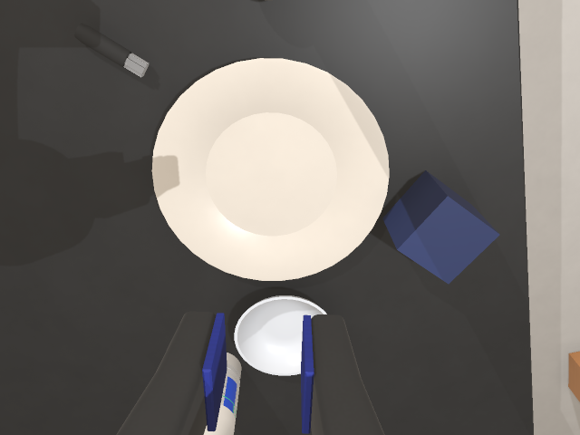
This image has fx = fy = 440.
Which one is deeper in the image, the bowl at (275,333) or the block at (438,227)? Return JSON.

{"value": "bowl"}

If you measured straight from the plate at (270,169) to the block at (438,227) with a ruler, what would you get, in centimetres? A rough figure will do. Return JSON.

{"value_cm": 15}

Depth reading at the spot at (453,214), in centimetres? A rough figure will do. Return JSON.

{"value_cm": 35}

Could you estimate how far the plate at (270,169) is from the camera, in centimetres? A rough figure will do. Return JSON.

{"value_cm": 39}

